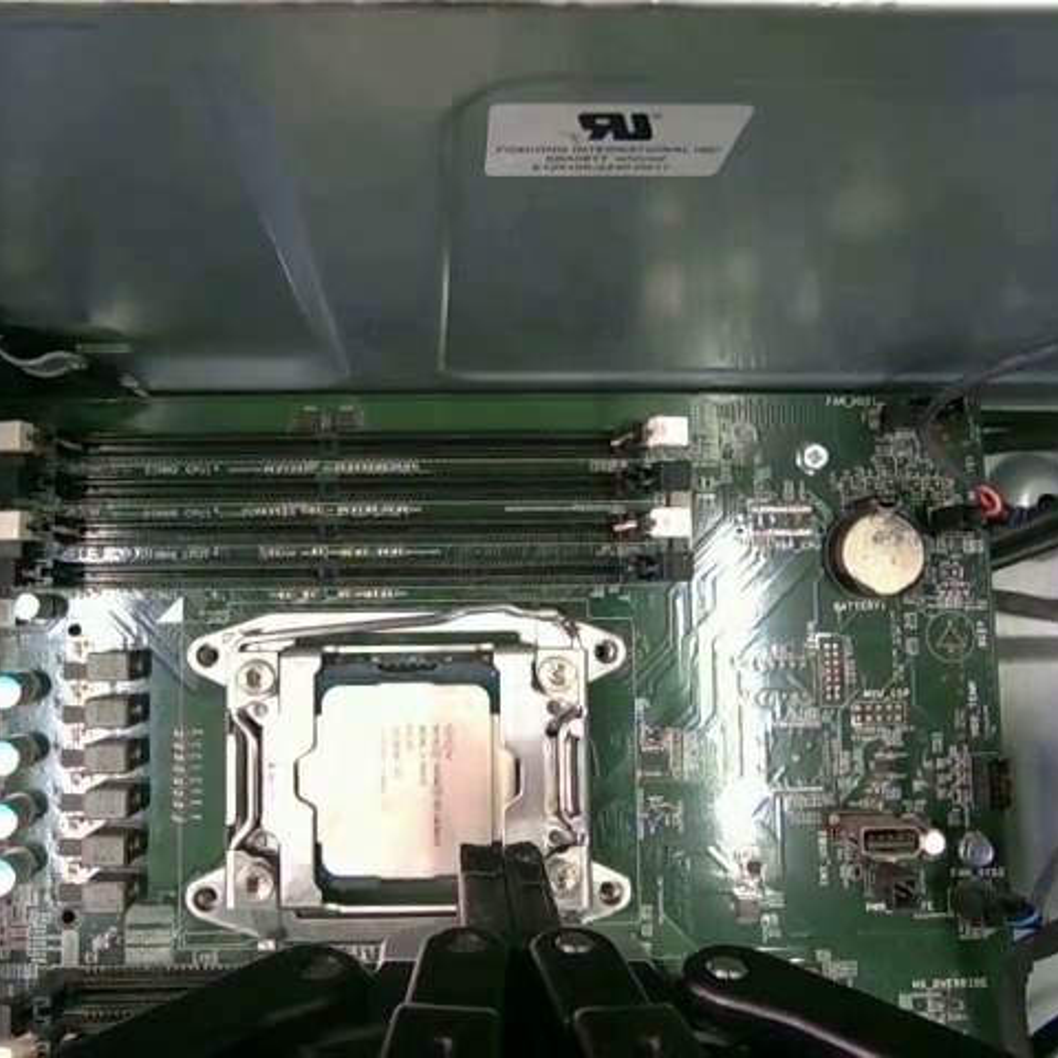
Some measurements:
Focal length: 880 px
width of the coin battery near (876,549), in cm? ~2.4 centimeters
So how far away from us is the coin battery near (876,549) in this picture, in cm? ~20.6 centimeters
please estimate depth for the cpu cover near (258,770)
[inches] ~7.9 inches
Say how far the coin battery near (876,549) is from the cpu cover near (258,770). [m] ~0.154 meters
